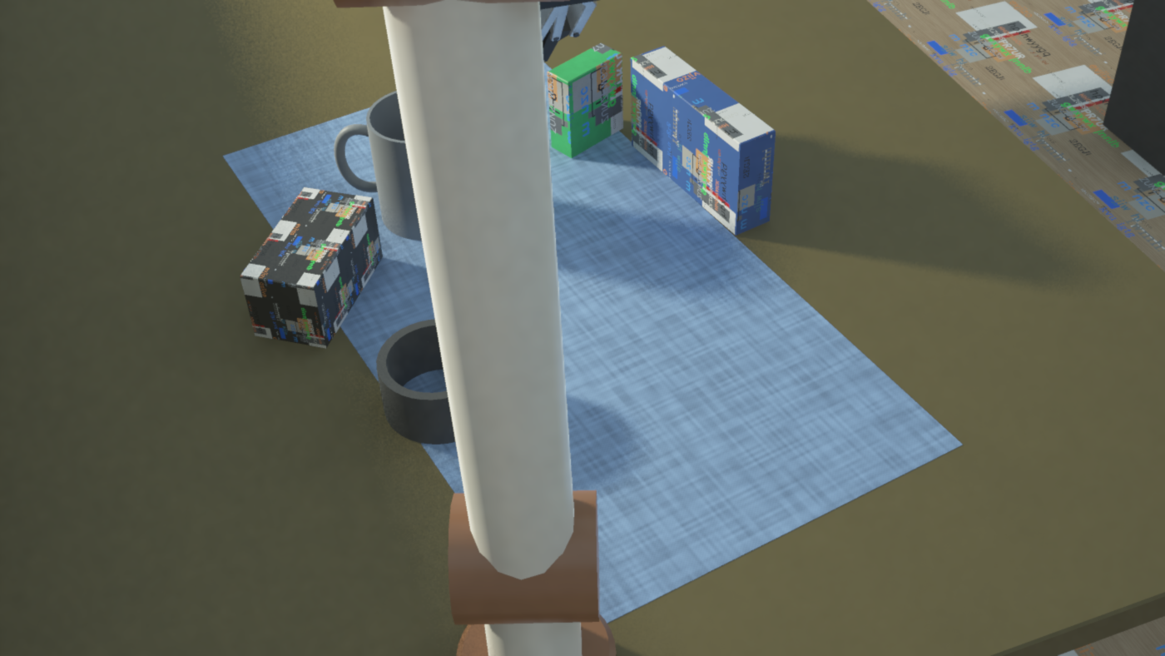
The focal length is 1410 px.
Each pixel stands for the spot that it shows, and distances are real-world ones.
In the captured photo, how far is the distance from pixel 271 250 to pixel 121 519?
25.1 centimetres

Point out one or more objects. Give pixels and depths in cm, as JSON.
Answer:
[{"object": "box", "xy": [312, 267], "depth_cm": 113.9}]

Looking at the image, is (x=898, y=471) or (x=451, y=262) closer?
(x=451, y=262)

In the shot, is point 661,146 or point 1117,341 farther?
point 661,146

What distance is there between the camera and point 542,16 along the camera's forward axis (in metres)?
0.956

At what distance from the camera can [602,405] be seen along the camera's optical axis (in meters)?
1.104

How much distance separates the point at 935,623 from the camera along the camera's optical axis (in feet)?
3.086

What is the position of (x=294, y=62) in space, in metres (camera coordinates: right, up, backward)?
(-0.307, 0.284, -1.506)

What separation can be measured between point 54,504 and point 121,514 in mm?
54

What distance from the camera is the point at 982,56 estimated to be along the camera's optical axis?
281.5 cm

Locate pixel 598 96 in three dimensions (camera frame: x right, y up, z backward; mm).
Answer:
(15, 219, -1339)

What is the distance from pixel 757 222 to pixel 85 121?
0.693 m

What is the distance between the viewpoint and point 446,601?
96.8 centimetres

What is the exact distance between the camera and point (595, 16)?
1557mm

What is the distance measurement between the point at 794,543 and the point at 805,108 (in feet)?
1.828

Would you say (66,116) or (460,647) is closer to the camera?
(460,647)

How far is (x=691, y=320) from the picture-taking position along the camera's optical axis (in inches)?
46.27

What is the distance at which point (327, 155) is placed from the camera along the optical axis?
4.505ft
